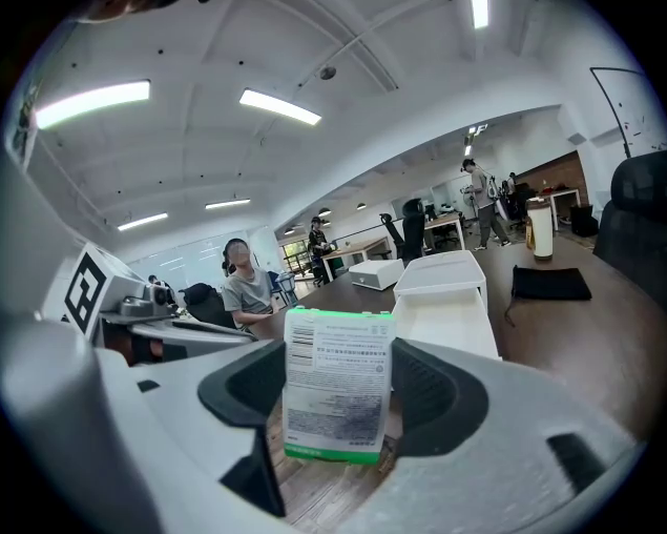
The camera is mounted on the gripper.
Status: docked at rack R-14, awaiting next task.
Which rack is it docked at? R-14
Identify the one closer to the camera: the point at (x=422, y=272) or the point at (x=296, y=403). point at (x=296, y=403)
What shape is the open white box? The open white box is rectangular.
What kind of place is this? An open-plan office
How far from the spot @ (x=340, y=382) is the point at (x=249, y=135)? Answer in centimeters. 416.0
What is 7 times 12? Seven times twelve is 84.
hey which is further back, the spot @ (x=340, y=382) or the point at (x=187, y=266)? point at (x=187, y=266)
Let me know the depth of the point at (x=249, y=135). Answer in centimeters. 252.5
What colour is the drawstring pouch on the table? The pouch is black.
